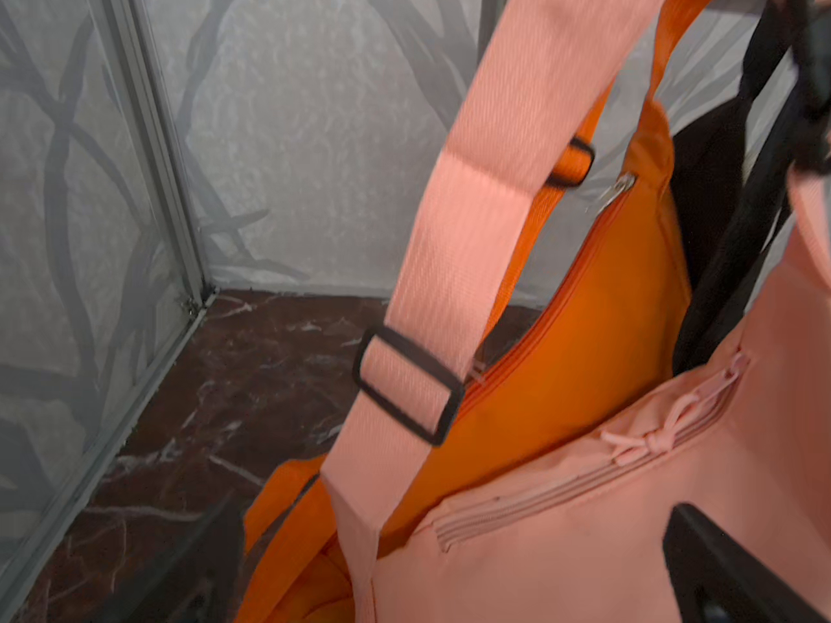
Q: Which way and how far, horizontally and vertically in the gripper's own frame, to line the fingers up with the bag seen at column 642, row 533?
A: The sideways and vertical offset from the gripper's axis to the bag seen at column 642, row 533 is 98 mm to the right and 123 mm down.
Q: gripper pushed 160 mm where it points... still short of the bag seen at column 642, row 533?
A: no
